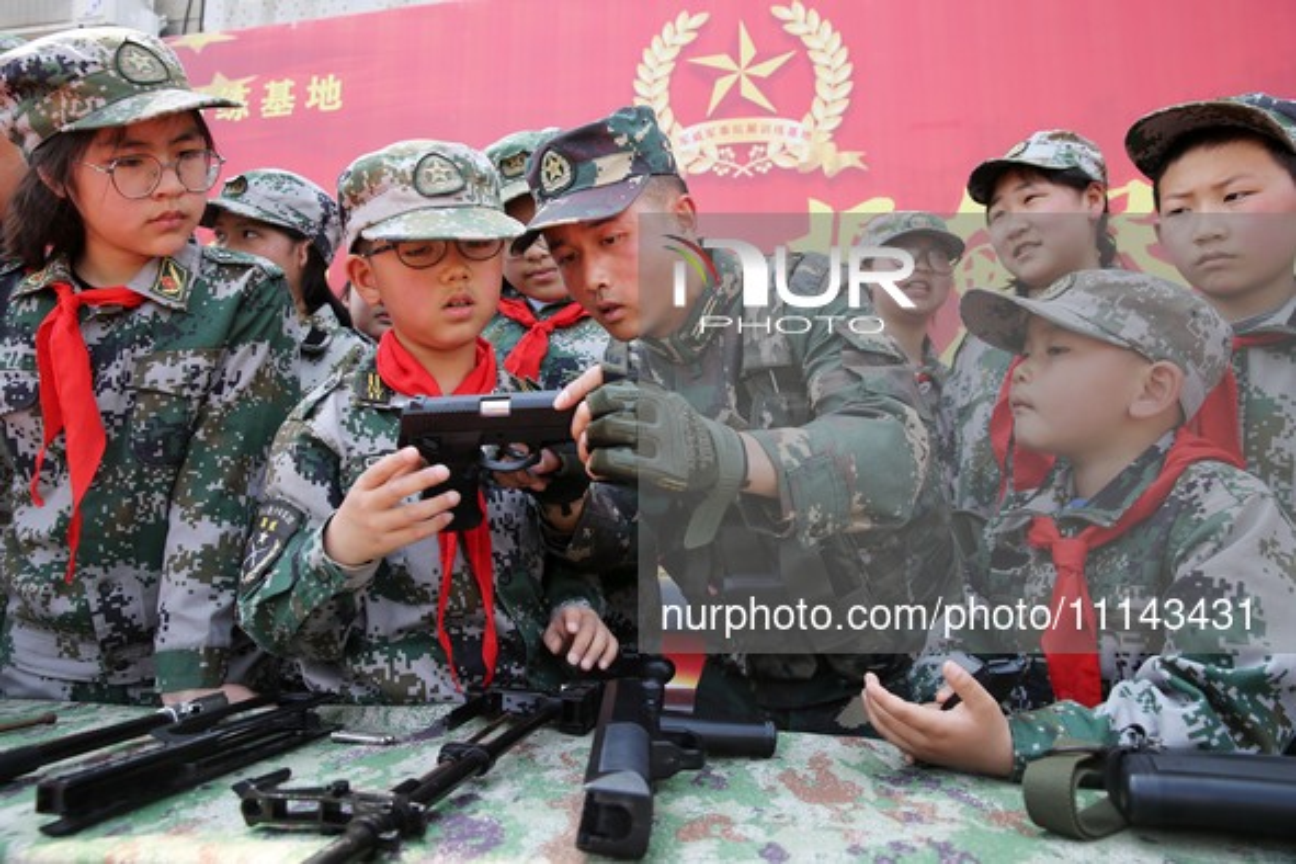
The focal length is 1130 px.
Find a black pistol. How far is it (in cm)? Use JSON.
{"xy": [481, 430], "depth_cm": 106.4}
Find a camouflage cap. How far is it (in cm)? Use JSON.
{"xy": [1117, 321], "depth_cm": 97.0}
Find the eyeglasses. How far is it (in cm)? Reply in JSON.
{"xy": [437, 251], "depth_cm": 118.1}
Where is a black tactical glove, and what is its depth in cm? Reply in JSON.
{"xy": [665, 448], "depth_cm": 97.8}
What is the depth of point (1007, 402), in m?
0.999
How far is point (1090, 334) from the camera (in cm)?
97.5
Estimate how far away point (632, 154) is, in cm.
131.7
